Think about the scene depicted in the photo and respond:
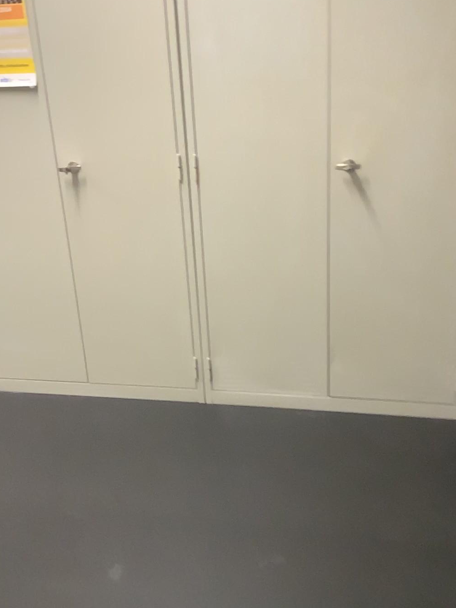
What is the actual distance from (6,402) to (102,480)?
80 centimetres

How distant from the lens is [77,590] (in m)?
1.97

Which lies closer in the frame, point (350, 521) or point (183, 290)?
point (350, 521)

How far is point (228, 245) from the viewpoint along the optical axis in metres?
2.67

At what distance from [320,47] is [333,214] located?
0.56 meters

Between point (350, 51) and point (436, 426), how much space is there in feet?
4.49

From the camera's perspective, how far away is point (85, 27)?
2.49 m

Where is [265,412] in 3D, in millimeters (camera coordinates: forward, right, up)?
(2827, 148, -426)

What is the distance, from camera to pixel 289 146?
2.49 metres

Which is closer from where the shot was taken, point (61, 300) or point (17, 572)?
point (17, 572)

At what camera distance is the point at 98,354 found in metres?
2.97

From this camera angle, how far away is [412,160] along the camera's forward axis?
2.41 metres

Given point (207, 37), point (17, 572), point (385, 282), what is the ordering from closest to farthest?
1. point (17, 572)
2. point (207, 37)
3. point (385, 282)

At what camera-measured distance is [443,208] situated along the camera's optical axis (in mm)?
2446

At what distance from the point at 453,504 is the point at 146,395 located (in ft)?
4.30

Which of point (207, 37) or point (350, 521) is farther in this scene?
point (207, 37)

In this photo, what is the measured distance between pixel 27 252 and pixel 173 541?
52.3 inches

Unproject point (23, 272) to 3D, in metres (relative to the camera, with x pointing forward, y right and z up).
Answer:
(2.90, -0.82, 0.12)

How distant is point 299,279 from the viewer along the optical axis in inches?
105

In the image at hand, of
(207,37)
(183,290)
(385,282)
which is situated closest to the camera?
(207,37)

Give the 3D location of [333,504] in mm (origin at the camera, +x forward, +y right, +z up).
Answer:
(2239, 329, -624)

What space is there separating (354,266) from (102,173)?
0.99 meters

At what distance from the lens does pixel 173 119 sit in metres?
2.53
